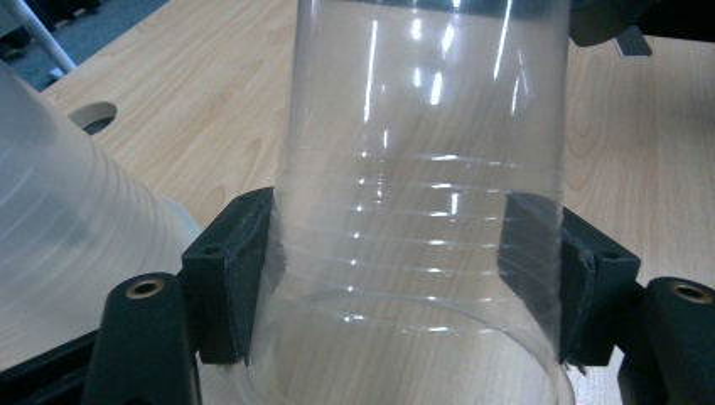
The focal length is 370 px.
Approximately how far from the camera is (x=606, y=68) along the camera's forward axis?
299mm

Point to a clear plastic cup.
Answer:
(422, 194)

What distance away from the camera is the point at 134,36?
410mm

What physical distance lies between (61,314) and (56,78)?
6.214ft

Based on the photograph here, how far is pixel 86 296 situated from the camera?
0.280 feet

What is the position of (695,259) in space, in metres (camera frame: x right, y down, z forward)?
(0.183, 0.030, 0.197)

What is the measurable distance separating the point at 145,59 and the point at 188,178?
19.3 cm

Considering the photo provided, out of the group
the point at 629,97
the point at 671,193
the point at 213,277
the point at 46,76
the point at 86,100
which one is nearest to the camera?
the point at 213,277

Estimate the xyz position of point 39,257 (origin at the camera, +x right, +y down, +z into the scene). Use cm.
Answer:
(-6.6, 1.1, 7.5)

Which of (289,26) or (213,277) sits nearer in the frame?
(213,277)

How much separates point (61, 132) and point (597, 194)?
0.261 metres

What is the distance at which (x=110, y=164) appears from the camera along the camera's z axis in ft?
0.320

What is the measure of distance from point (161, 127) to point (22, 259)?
0.265m

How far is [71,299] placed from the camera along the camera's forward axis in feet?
0.271

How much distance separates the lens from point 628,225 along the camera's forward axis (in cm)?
21.2

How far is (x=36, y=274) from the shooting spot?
7.6cm

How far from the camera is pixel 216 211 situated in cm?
24.7

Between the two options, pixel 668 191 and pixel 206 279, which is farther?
pixel 668 191
